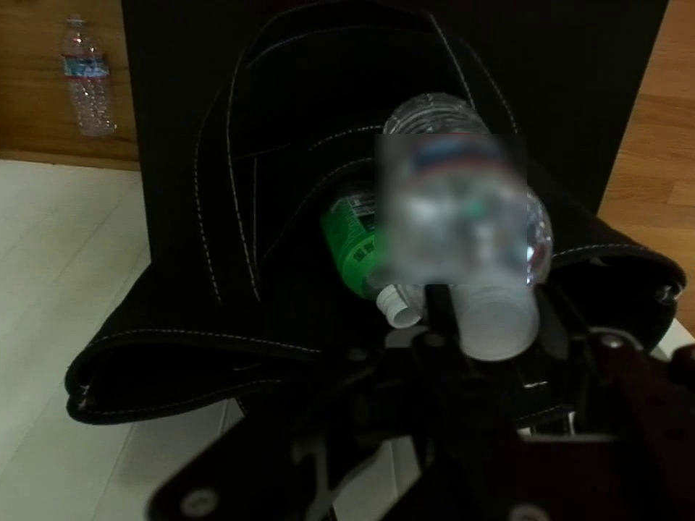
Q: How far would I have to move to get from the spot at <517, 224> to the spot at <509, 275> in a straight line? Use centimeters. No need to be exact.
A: 2cm.
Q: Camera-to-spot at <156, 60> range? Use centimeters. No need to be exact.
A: 55cm.
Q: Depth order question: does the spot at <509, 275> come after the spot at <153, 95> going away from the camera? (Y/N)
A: N.
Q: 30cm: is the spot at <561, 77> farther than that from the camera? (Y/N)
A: Y.
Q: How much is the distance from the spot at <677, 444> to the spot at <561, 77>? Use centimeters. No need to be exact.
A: 56cm.
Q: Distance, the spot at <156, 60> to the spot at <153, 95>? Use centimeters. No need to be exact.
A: 4cm.
